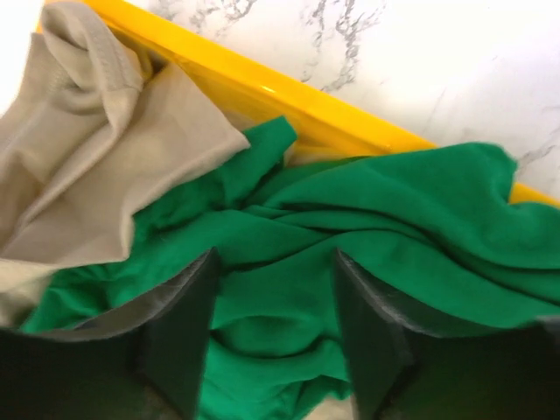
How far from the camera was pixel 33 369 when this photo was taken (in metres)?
0.043

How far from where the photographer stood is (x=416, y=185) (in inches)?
5.53

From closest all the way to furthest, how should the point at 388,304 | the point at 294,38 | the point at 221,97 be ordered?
the point at 388,304
the point at 221,97
the point at 294,38

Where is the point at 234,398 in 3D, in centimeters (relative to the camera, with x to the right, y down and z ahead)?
(-2.0, 8.5, 15.4)

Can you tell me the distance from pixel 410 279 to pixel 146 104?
151mm

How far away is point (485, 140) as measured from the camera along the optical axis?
0.202 metres

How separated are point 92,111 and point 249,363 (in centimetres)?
14.6

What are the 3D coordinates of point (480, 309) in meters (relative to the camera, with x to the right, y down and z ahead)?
(0.082, 0.040, 0.137)

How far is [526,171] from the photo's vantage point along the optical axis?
200mm

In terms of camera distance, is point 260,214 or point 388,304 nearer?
point 388,304

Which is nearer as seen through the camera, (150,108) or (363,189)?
(363,189)

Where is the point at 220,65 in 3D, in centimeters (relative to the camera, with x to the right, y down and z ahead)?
(-2.7, -6.8, 16.0)

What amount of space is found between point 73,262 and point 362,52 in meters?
0.193

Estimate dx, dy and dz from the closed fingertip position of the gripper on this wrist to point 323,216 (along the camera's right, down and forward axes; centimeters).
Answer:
(2.1, -1.8, -0.2)

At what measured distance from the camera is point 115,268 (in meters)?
0.173

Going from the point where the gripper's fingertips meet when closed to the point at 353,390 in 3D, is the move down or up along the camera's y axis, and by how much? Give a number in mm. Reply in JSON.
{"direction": "down", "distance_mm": 37}

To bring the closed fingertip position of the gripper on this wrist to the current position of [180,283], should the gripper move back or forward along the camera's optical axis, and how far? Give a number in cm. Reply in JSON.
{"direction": "back", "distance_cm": 4.5}

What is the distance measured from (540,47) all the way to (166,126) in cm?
21.0

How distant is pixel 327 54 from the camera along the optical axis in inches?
8.26

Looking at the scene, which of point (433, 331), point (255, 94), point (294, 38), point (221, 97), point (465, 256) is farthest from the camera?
point (294, 38)

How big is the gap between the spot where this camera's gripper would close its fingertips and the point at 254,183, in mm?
35

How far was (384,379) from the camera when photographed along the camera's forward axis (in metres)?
0.077

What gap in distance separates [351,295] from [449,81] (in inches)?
6.22

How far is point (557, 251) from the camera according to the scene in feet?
0.418

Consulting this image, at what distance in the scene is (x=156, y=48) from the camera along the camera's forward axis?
0.561ft

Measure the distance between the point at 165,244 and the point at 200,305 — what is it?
52mm
